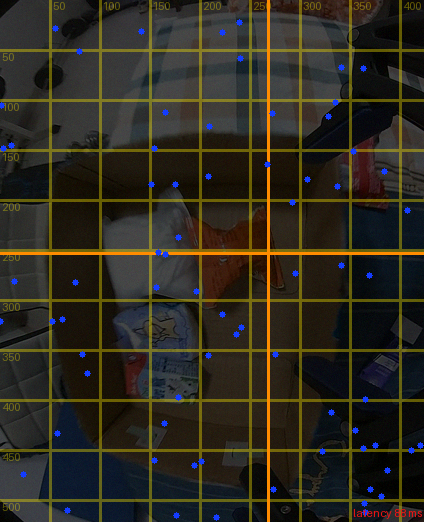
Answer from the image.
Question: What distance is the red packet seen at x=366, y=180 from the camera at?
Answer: ~19.2cm

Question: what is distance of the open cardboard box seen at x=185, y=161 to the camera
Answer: ~18.9cm

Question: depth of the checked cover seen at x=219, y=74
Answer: ~24.0cm

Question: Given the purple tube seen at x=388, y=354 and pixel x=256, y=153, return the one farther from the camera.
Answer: The purple tube seen at x=388, y=354

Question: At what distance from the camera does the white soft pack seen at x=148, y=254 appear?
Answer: ~20.6cm

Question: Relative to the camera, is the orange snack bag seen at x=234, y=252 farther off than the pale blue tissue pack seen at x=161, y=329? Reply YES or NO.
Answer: NO

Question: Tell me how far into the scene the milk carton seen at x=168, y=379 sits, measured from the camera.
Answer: ~22.2cm

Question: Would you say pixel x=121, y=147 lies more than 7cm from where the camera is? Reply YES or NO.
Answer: YES

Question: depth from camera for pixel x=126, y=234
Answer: ~20.9cm

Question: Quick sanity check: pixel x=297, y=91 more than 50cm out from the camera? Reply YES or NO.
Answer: NO

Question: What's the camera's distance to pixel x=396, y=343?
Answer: ~20.4cm

